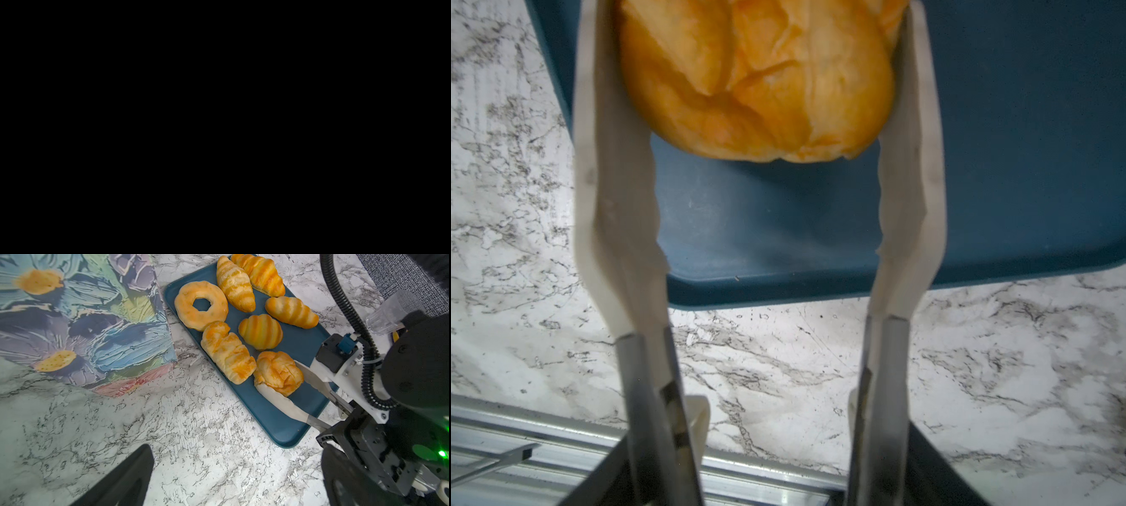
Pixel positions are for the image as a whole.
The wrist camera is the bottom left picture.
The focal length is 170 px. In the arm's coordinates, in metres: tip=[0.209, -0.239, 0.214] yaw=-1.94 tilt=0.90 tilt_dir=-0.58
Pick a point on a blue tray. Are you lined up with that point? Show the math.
Blue tray: at (280, 422)
Where the gripper would land if lowered vertically: (201, 442)
Error right in the image ≈ 0.143 m
Error up in the image ≈ 0.031 m
Image right, in the arm's axes = (cos(yaw), sin(yaw)) = (cos(-1.94), sin(-1.94)) = (-0.361, -0.933)
Image up, in the arm's axes = (-sin(yaw), cos(yaw)) = (0.933, -0.361)
Move = error right * image right + error up * image up = 0.143 * (-0.361, -0.933) + 0.031 * (0.933, -0.361) = (-0.023, -0.145) m
Target = tip + move = (0.209, -0.239) + (-0.023, -0.145) = (0.186, -0.384) m
Length of the move = sqrt((-0.023)^2 + (-0.145)^2) = 0.147 m
Lined up (within 0.02 m)? 0.147 >= 0.02, so no
